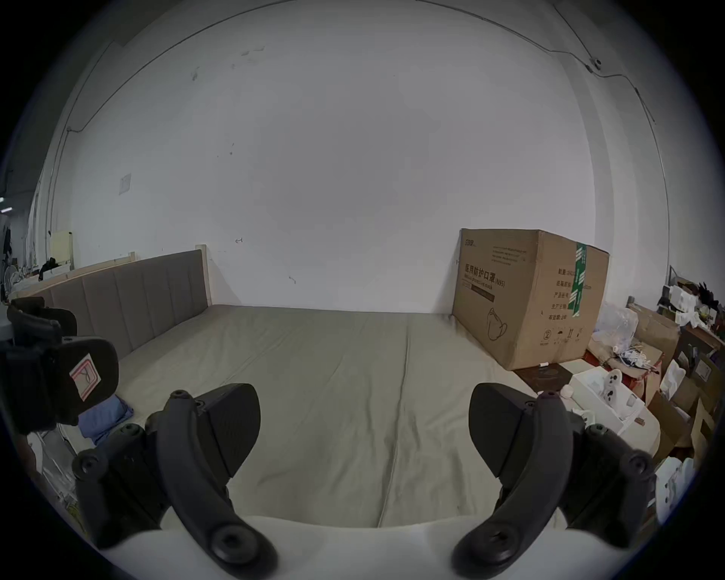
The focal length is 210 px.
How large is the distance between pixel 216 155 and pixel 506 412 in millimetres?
1560

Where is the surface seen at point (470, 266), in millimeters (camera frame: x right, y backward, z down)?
(542, -986, -122)

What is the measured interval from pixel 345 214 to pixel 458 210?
0.615m

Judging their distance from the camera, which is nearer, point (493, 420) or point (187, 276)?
point (493, 420)

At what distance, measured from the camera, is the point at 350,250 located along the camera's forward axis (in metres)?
1.112

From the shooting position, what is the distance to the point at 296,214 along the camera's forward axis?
1.059 metres

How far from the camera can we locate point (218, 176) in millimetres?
981

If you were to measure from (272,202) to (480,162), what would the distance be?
119.6cm

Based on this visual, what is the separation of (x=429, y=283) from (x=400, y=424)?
0.859 metres

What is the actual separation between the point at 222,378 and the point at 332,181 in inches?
39.58

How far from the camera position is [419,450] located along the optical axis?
0.354 metres

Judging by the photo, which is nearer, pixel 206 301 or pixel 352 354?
pixel 352 354

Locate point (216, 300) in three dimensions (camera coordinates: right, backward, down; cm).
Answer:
(-94.0, -117.2, 6.7)

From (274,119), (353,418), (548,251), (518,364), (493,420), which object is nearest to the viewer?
(493,420)

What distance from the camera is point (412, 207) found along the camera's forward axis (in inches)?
41.58

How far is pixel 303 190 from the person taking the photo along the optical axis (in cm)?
102.7

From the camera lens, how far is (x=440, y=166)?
3.253 ft

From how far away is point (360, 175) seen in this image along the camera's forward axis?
1.011 metres

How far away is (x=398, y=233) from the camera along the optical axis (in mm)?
1090

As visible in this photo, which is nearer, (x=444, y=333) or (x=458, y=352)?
(x=458, y=352)

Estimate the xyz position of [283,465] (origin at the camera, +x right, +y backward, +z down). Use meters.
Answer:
(-0.151, -0.302, 0.335)

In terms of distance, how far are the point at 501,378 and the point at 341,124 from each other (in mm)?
1362

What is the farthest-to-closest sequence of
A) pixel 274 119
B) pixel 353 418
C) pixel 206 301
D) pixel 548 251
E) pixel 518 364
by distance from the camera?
pixel 206 301 > pixel 274 119 > pixel 518 364 > pixel 548 251 > pixel 353 418
